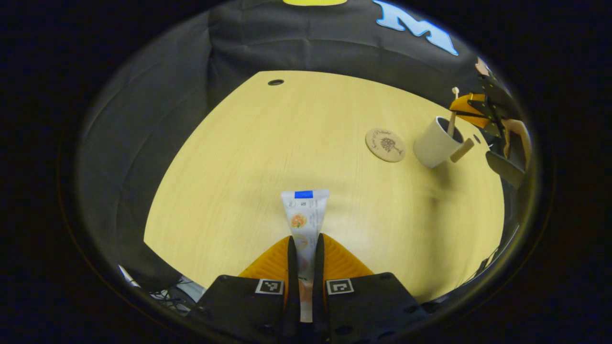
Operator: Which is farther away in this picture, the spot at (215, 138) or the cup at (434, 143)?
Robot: the spot at (215, 138)
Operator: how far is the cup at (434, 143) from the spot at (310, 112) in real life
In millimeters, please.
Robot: 338 mm
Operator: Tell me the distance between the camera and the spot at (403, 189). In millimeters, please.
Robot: 281 mm
